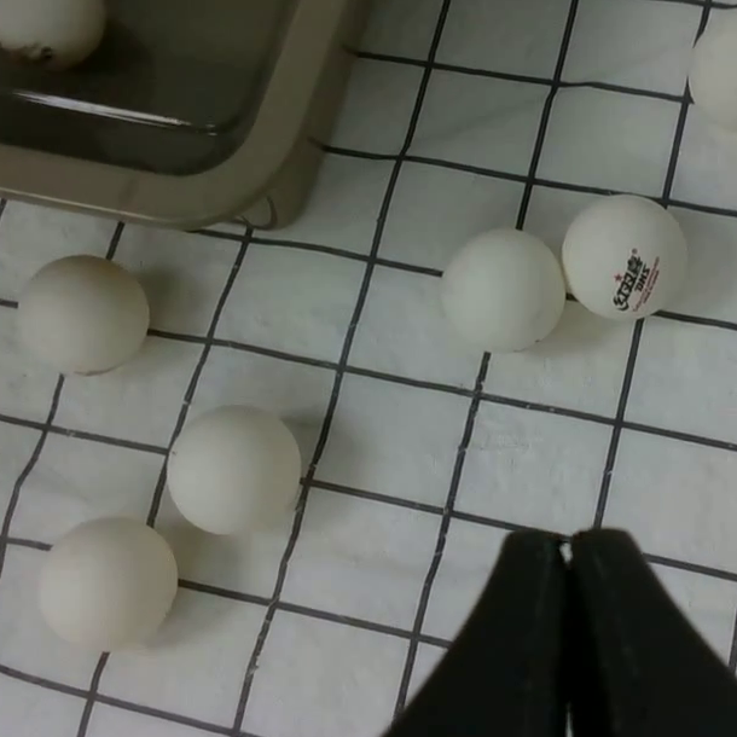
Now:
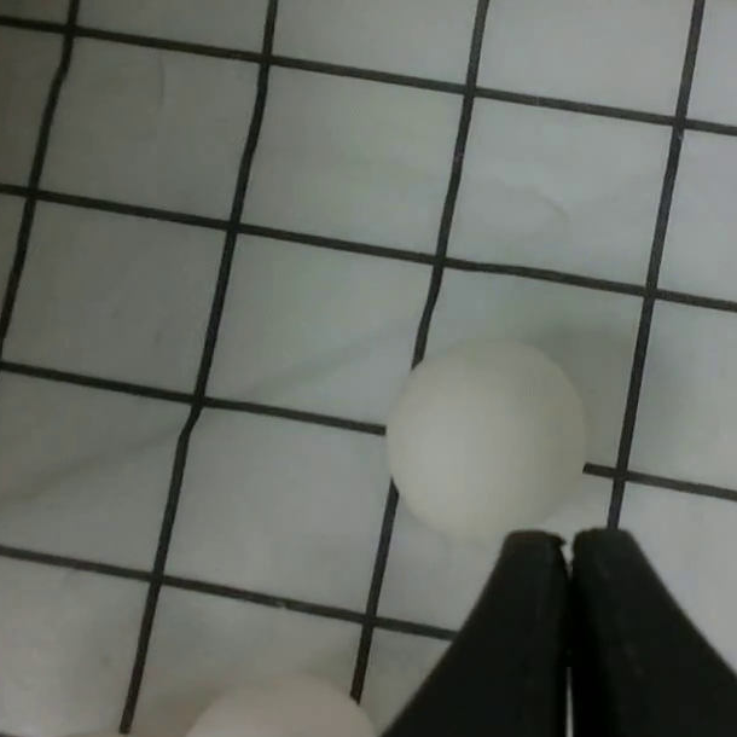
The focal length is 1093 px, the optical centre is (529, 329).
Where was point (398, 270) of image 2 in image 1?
[682, 10]
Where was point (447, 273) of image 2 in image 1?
[713, 11]
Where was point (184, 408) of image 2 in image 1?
[547, 87]
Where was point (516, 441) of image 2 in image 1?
out of view
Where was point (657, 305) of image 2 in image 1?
out of view
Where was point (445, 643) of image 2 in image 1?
[713, 214]
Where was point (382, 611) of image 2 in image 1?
[672, 196]
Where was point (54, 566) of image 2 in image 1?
[466, 172]
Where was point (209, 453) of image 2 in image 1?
[563, 113]
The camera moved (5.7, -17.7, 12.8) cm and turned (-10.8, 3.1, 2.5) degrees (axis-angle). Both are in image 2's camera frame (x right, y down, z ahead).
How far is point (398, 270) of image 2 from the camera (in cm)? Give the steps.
Same point in image 1: (682, 10)
Lens distortion: small
With the camera's turn undone = (682, 10) rotated by (10.8, -3.1, -2.5) degrees = (612, -233)
Parallax in y = -233 - 270 = -503 px
Pixels from centre = -233 - 329 = -562 px
Depth = (focal length * move down - pixels from centre * move ahead) / parallax = (1093 * (-17.7) - (-562) * 12.8) / (-503) = (-19346.1 - (-7193.6)) / (-503) = -12152.5 / (-503) = 24.2 cm
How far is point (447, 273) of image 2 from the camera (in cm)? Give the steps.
Same point in image 1: (713, 11)
Lens distortion: small
With the camera's turn undone = (713, 11) rotated by (10.8, -3.1, -2.5) degrees = (645, -232)
Parallax in y = -232 - 273 = -505 px
Pixels from centre = -232 - 329 = -561 px
Depth = (focal length * move down - pixels from centre * move ahead) / parallax = (1093 * (-17.7) - (-561) * 12.8) / (-505) = (-19346.1 - (-7180.8)) / (-505) = -12165.3 / (-505) = 24.1 cm
